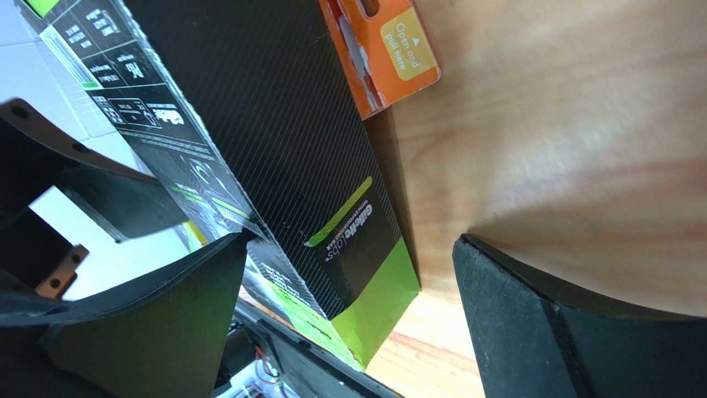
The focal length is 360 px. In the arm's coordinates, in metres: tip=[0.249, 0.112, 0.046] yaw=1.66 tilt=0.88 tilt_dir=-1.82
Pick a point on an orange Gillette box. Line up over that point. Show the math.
Orange Gillette box: at (389, 61)
Going straight down, the gripper lands at: (347, 238)
Offset right in the image ≈ -0.007 m (measured parallel to the ground, though from here the point appears right of the landing spot)
Offset up in the image ≈ 0.065 m
Image right, in the arm's axes = (cos(yaw), sin(yaw)) = (cos(1.66), sin(1.66)) = (-0.089, 0.996)
Image up, in the arm's axes = (-sin(yaw), cos(yaw)) = (-0.996, -0.089)
Move = offset right * image right + offset up * image up = -0.007 * (-0.089, 0.996) + 0.065 * (-0.996, -0.089) = (-0.064, -0.013) m
Goal = tip + move = (0.249, 0.112) + (-0.064, -0.013) = (0.185, 0.099) m
Length of the move = sqrt((-0.064)^2 + (-0.013)^2) = 0.065 m
Lined up already (within 0.02 m)? 0.065 >= 0.02, so no
